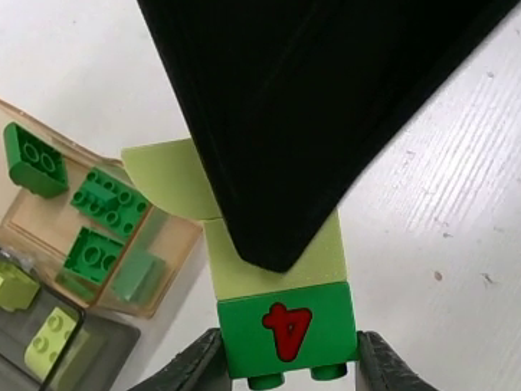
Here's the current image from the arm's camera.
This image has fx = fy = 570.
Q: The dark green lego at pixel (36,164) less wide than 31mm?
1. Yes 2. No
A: 2
